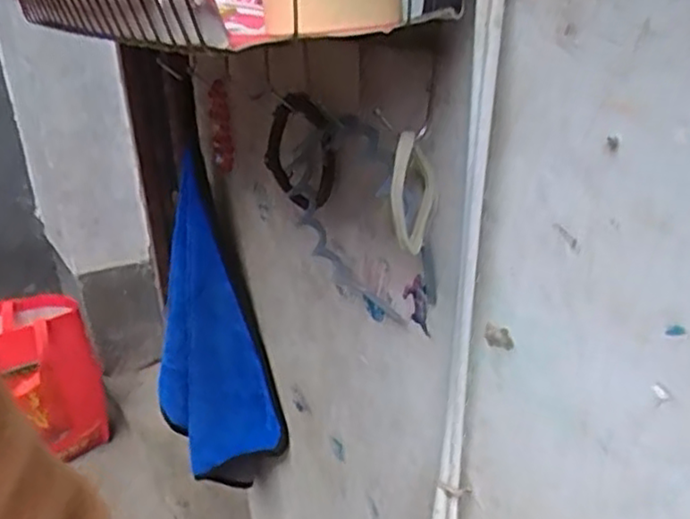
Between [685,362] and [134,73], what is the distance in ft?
4.767

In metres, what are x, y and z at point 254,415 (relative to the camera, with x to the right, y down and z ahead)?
(-0.097, 0.166, 0.762)

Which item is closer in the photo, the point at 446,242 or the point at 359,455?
the point at 446,242

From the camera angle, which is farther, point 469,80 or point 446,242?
point 446,242

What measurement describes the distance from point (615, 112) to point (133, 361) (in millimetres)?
1791

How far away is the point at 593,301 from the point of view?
334 millimetres

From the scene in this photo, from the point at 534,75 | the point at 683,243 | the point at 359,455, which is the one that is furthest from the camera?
the point at 359,455

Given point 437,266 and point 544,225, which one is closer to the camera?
point 544,225

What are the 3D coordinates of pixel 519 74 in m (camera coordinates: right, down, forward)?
(0.083, -0.088, 0.339)

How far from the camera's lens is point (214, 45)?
291 millimetres

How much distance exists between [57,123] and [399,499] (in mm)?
1232

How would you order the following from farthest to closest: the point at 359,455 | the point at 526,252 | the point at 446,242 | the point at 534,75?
the point at 359,455, the point at 446,242, the point at 526,252, the point at 534,75

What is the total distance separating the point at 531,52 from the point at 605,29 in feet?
0.136

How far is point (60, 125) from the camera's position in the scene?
1.508 metres

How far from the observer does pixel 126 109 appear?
1596 mm

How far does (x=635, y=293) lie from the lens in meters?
0.316

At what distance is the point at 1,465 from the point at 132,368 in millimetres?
1707

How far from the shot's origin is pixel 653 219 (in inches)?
11.67

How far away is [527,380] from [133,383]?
5.535 feet

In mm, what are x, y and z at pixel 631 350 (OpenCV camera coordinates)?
(131, 41, 326)

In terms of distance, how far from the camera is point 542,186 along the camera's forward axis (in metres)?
0.338

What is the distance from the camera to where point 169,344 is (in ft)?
2.469

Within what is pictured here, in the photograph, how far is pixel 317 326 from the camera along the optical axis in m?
0.603
